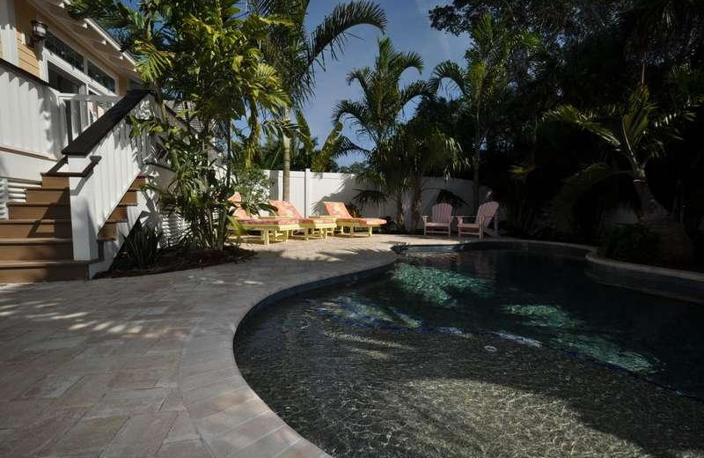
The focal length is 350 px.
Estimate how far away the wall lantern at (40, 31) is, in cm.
573.0
